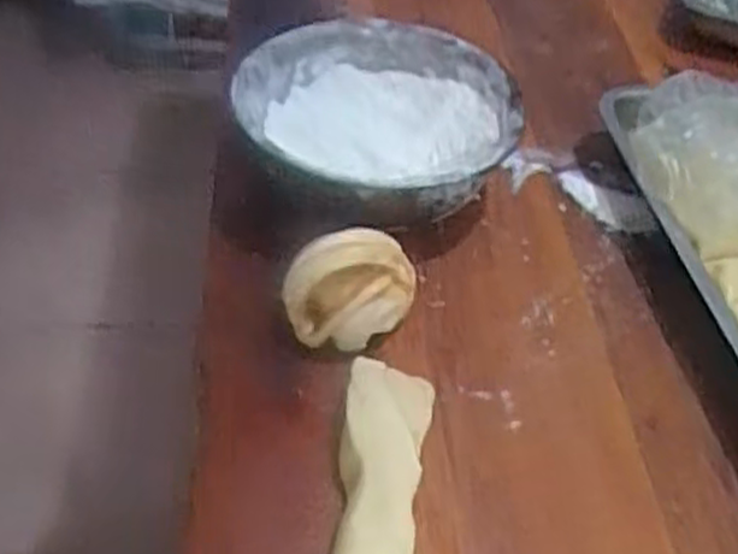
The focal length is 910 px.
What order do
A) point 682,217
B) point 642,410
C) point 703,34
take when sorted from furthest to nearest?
point 703,34, point 682,217, point 642,410

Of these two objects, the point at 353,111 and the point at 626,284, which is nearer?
the point at 626,284

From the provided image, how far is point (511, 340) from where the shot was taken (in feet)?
2.18

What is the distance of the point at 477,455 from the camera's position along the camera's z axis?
584 millimetres

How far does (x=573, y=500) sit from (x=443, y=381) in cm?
11.7

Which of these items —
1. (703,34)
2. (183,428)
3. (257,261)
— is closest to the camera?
(257,261)

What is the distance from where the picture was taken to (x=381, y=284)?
0.61 meters

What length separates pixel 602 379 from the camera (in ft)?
2.06

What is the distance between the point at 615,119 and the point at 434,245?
0.708ft

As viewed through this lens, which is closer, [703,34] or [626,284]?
[626,284]

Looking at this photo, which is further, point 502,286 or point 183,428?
point 183,428

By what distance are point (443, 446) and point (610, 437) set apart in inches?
4.29

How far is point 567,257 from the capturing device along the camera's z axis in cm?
71.2

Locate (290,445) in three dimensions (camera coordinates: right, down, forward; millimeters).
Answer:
(-48, 104, 572)

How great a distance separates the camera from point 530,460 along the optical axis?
0.58 metres

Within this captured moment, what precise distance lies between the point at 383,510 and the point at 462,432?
4.17 inches

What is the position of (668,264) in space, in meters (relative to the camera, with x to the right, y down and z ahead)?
(0.229, -0.010, 0.692)

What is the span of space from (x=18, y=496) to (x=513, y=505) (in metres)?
0.86

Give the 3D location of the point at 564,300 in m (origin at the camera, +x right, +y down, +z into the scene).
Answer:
(0.146, 0.018, 0.682)

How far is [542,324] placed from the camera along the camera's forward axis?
0.67 metres

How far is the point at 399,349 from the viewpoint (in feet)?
2.09

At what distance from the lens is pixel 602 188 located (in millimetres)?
790

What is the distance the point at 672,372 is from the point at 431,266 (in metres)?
0.20
